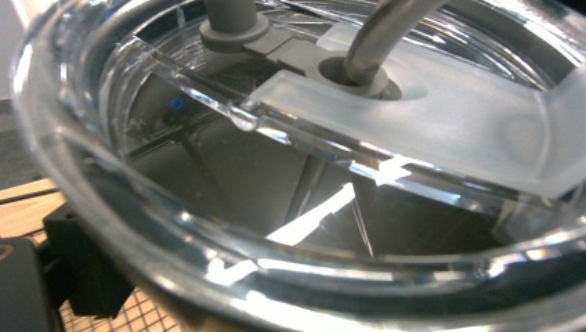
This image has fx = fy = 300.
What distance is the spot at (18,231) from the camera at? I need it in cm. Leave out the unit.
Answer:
32.4
